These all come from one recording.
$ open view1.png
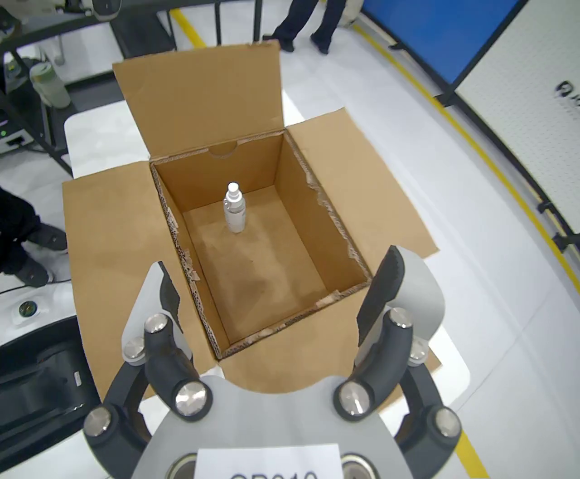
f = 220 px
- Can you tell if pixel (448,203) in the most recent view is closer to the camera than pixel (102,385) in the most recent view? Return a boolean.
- False
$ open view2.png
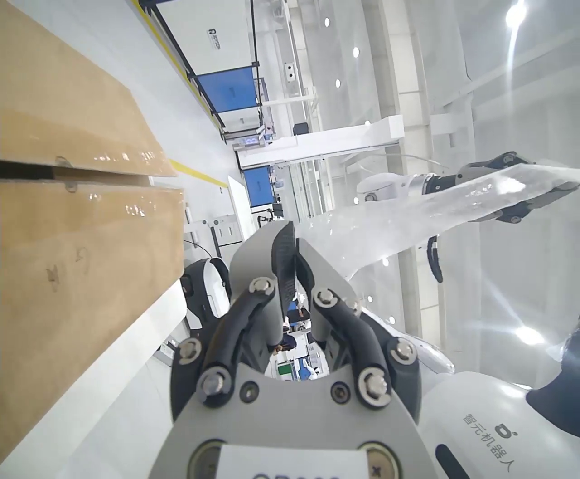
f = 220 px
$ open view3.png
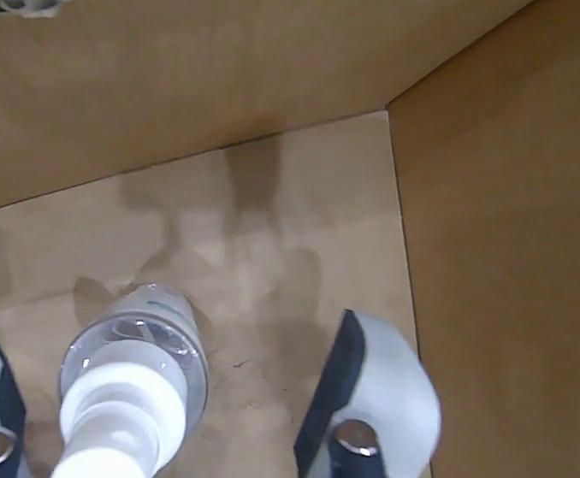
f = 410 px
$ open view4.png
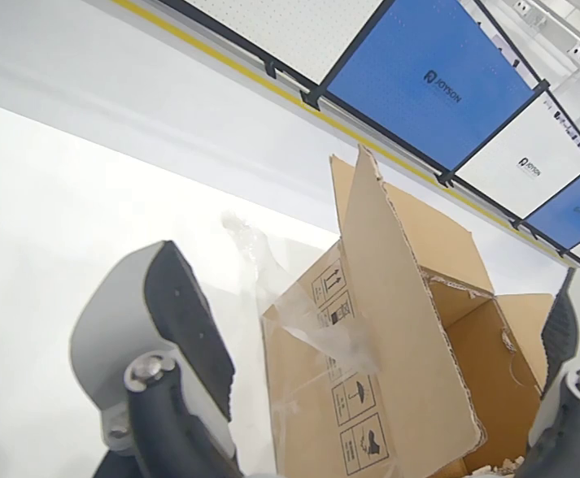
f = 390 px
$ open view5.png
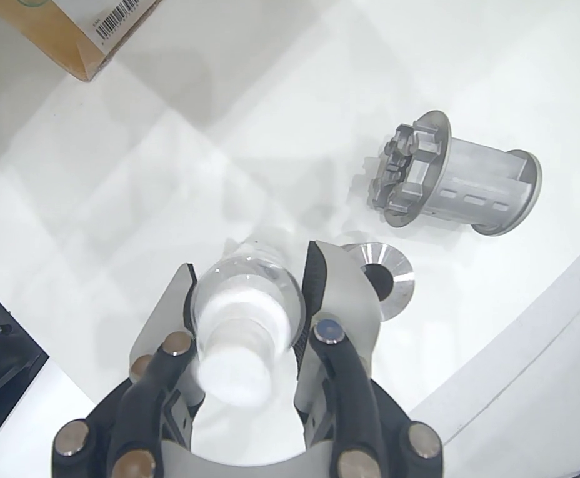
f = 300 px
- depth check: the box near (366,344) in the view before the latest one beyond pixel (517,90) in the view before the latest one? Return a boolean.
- False
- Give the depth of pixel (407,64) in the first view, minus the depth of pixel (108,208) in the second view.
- 71.0 in
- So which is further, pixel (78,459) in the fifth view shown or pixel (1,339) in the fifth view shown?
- Pixel (1,339) in the fifth view shown
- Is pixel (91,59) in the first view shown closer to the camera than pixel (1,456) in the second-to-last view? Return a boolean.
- False
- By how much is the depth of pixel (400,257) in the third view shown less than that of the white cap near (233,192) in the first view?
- 5.4 in
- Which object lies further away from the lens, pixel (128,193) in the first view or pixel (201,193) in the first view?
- Pixel (201,193) in the first view
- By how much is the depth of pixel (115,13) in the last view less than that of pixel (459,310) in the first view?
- 40.2 in
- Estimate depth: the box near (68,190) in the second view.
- About 4.6 in
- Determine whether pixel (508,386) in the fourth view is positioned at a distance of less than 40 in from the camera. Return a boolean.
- True
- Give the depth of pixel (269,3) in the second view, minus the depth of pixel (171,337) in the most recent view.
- 172.7 in
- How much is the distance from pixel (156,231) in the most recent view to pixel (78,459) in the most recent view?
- About 6.2 in
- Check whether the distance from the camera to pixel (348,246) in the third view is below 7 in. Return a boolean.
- False
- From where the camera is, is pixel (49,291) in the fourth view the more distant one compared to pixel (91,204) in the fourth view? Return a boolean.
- False
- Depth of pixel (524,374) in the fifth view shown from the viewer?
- About 29.9 in
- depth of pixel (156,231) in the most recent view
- About 7.9 in
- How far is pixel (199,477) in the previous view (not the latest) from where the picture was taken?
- About 2.7 in
